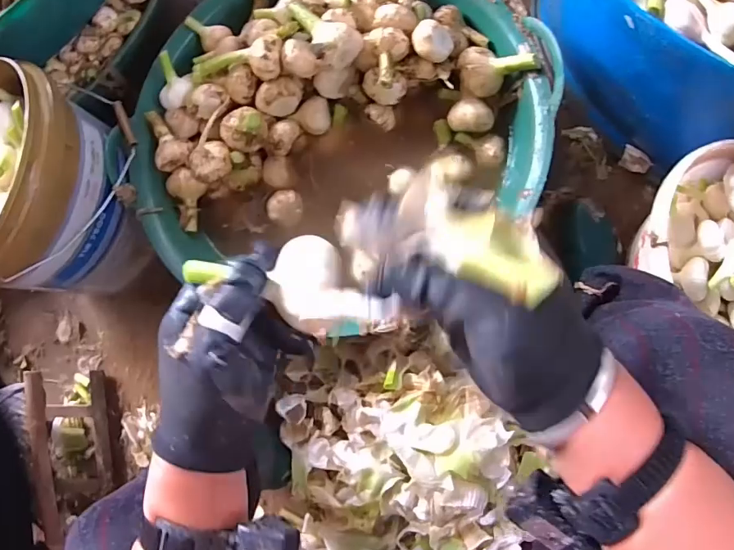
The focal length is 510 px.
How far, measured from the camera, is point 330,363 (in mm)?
696

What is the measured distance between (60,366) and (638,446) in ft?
2.998

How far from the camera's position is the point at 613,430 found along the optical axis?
8.17 inches

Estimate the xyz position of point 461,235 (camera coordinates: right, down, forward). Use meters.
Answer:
(0.040, -0.017, 0.214)

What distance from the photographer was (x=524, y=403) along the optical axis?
21.9cm

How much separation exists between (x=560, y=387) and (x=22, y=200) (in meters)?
0.524

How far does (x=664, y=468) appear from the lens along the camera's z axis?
20.1 centimetres

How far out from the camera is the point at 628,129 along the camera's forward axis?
62.3cm

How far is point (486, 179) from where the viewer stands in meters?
0.631

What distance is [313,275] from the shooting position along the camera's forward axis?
276 mm

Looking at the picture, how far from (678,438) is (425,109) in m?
0.532

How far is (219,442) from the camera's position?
0.272 meters

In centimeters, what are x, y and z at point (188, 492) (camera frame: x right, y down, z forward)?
(-10.2, 12.7, 26.2)

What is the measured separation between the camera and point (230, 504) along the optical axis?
281mm

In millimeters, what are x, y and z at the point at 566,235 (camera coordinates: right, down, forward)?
(282, -58, 670)

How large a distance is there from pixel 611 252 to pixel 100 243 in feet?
2.279
